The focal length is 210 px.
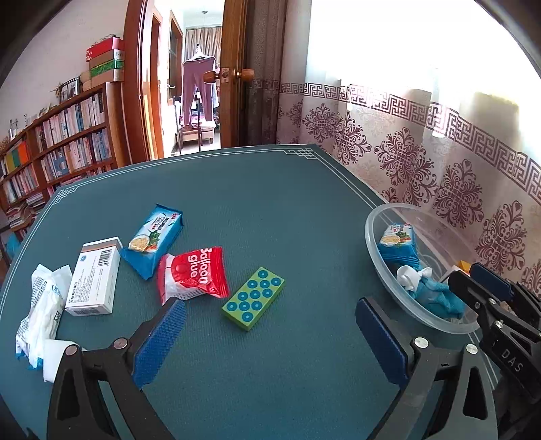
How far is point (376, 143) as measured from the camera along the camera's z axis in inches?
15.78

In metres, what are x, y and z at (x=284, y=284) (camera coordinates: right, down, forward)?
(0.012, 0.046, 0.204)

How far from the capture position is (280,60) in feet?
2.226

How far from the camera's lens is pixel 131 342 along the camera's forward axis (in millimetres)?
63

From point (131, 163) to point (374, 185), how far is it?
59.75 inches

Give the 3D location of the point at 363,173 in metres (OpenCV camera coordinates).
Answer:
(0.221, -0.157, 0.455)

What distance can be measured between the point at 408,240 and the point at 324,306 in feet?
0.401

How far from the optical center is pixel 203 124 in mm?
2708

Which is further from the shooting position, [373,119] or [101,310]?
[373,119]

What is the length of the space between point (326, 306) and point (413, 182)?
0.891ft

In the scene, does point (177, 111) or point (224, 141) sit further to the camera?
point (177, 111)

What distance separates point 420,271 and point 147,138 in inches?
64.34

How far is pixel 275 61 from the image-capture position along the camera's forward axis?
0.685 metres

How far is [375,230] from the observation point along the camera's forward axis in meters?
0.254

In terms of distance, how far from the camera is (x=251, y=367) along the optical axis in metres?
0.148

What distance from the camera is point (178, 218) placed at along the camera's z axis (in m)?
0.250

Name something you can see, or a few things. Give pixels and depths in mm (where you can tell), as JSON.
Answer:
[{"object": "green table", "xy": [271, 203], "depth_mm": 318}, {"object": "white box", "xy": [95, 276], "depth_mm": 167}, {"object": "crumpled white wrapper", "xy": [42, 305]}, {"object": "red balloon-glue pouch", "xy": [191, 276], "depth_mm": 183}, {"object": "green studded block", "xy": [254, 298], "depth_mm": 182}, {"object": "blue snack packet", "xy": [154, 240], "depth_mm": 215}]

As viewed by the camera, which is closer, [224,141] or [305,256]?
[305,256]
